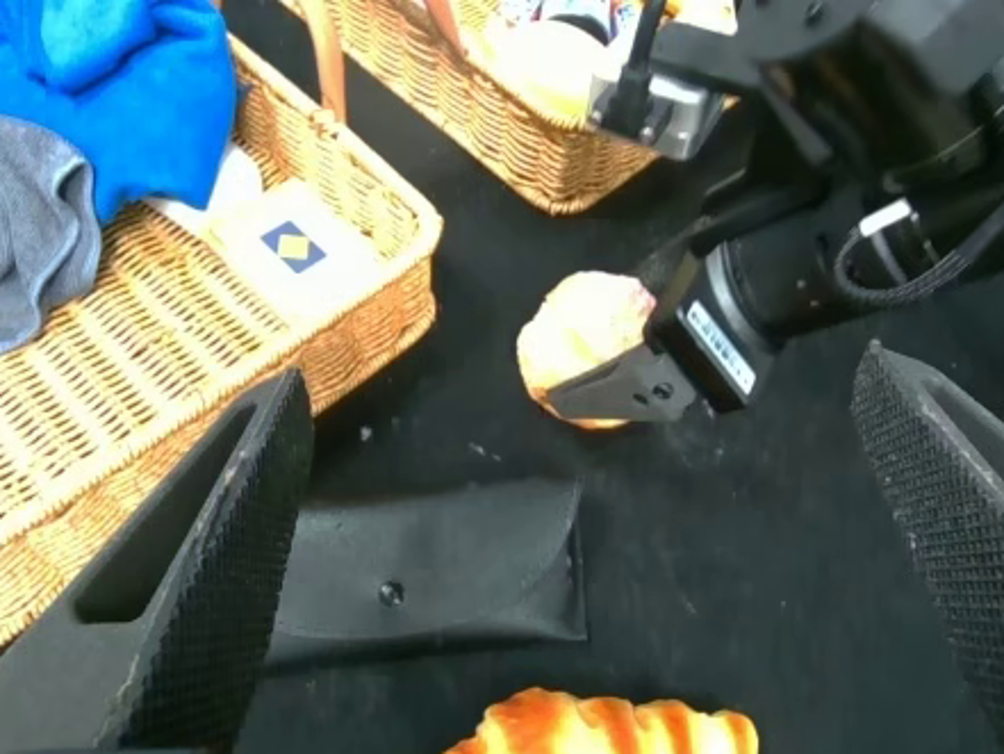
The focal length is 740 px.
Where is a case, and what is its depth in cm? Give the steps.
Pixel: (415, 595)
Edges: (416, 498), (429, 641)
Size in pixels = sqrt((429 - 416)**2 + (641 - 498)**2) = 144 px
Physical size ~ 5.8 cm
Depth = focal length * physical size / size in pixels = 740 * 5.8 / 144 = 29.8 cm
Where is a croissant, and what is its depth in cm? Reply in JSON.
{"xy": [583, 752], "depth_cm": 25.9}
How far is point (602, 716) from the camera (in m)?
0.28
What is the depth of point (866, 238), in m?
0.23
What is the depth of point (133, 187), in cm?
35.2
